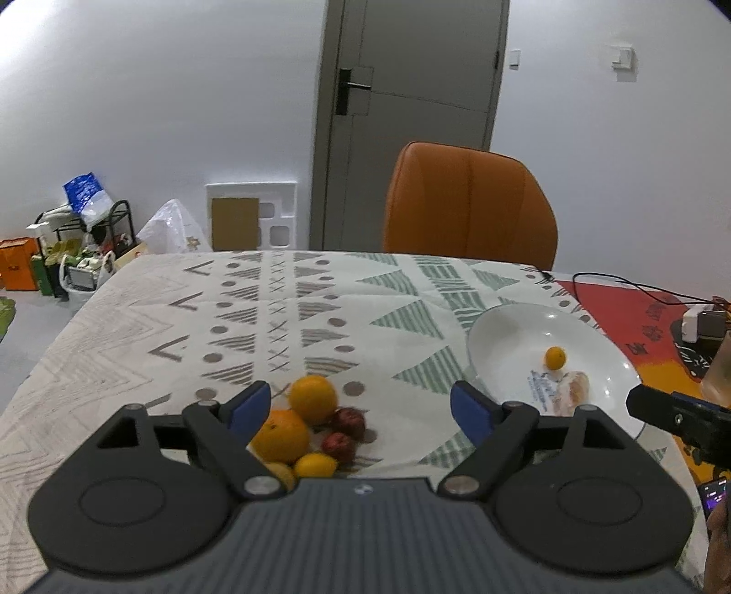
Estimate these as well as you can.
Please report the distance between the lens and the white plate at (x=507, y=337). 34.5 cm
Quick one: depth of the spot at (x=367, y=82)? 132.9 cm
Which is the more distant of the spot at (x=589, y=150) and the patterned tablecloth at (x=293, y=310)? the spot at (x=589, y=150)
